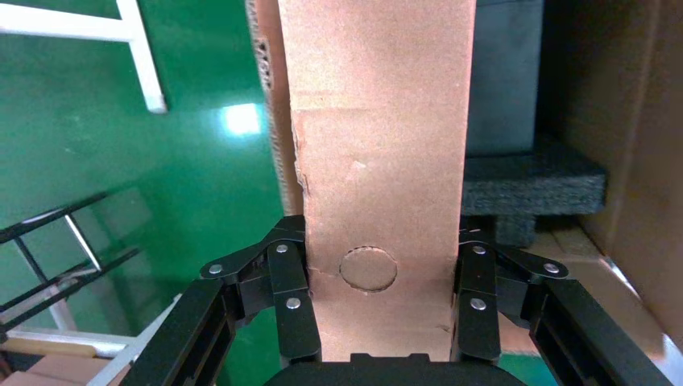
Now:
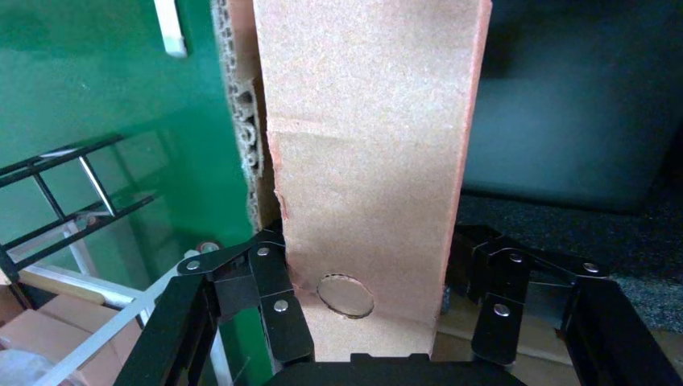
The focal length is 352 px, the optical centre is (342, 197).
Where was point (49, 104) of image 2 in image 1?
[31, 171]
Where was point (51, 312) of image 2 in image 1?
[40, 372]
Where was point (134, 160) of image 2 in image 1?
[118, 214]
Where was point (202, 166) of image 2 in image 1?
[185, 210]
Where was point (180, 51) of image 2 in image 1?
[161, 107]
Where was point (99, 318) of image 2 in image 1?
[91, 369]
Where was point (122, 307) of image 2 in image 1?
[113, 356]
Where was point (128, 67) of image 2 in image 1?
[111, 128]
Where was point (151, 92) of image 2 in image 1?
[133, 147]
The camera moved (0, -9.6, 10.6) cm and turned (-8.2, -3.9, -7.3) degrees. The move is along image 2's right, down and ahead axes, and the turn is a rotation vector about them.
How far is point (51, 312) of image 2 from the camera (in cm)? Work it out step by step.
In image 1: (40, 372)
Lens distortion: small
Without the rotation = (40, 372) rotated by (8.2, 3.9, 7.3) degrees = (78, 272)
Disparity in y = 272 - 312 = -40 px
Pixels from centre = 272 - 197 = 75 px
Depth = (focal length × move down - pixels from centre × move ahead) / disparity = (352 × (-9.6) - 75 × 10.6) / (-40) = (-3379.2 - 795) / (-40) = -4174.2 / (-40) = 104.4 cm
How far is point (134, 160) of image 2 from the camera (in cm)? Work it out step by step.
In image 1: (118, 214)
Lens distortion: small
Without the rotation = (118, 214) rotated by (8.2, 3.9, 7.3) degrees = (151, 138)
Disparity in y = 138 - 160 = -22 px
Pixels from centre = 138 - 197 = -59 px
Depth = (focal length × move down - pixels from centre × move ahead) / disparity = (352 × (-9.6) - (-59) × 10.6) / (-22) = (-3379.2 - (-625.4)) / (-22) = -2753.8 / (-22) = 125.2 cm
